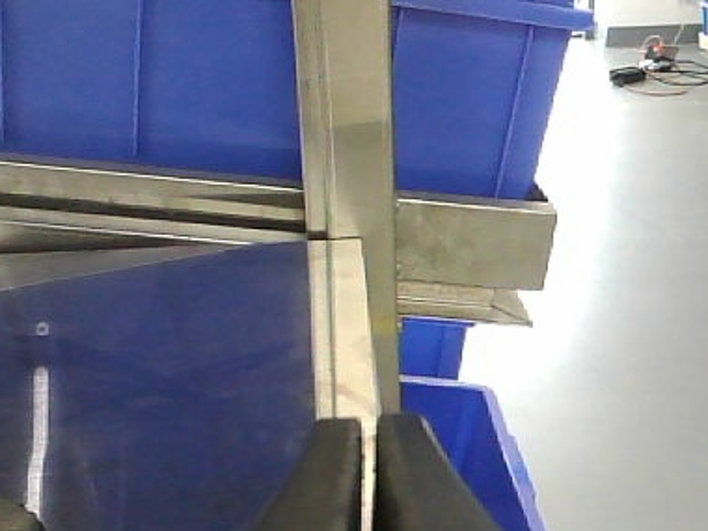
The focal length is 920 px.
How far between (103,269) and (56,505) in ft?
0.827

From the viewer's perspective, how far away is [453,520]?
3.61 inches

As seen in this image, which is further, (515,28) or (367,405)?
(515,28)

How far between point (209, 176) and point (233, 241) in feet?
0.192

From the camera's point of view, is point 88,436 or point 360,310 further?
point 360,310

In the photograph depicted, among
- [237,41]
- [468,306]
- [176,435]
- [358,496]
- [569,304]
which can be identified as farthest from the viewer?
[569,304]

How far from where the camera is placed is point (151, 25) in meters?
0.680

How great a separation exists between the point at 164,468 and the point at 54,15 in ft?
1.332

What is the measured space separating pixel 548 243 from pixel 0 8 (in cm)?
44.3

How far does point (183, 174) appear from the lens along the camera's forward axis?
686 mm

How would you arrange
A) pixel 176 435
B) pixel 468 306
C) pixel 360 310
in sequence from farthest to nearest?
pixel 468 306, pixel 360 310, pixel 176 435

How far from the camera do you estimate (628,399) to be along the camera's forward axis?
1970 millimetres

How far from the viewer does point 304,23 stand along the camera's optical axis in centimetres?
59.5

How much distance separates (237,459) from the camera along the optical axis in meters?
0.412

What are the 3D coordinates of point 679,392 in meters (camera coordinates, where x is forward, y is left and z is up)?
(1.993, -0.703, -0.275)

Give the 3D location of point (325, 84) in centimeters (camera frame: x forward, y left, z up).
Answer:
(60.7, 1.9, 12.0)

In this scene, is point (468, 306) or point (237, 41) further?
point (468, 306)

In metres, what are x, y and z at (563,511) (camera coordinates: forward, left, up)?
(1.651, -0.375, -0.440)

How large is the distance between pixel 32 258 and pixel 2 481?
0.855ft

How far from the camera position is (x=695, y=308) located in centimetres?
232.6

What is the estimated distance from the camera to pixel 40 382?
47.7 cm

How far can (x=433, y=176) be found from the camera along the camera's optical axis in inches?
29.04

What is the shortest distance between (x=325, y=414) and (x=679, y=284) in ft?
7.210
